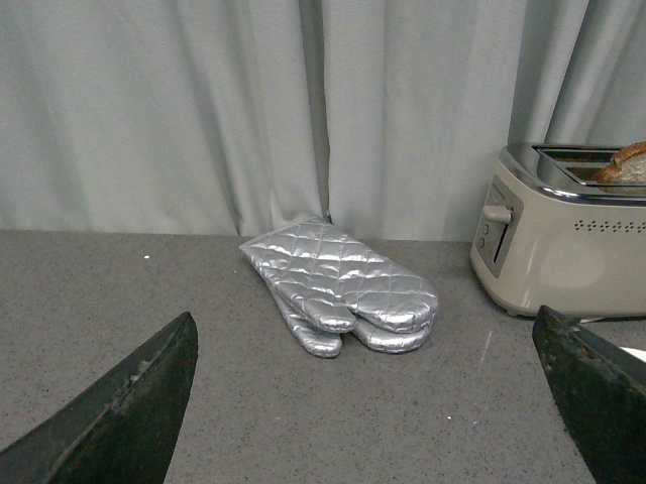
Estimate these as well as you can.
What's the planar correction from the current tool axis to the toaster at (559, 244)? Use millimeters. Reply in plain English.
The sideways and vertical offset from the gripper's axis to the toaster at (559, 244) is 254 mm right and 152 mm down.
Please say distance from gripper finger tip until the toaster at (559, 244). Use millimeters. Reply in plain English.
The fingertips are 427 mm from the toaster at (559, 244).
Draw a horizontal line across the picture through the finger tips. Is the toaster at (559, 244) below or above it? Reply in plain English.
The toaster at (559, 244) appears above the finger tips in the picture.
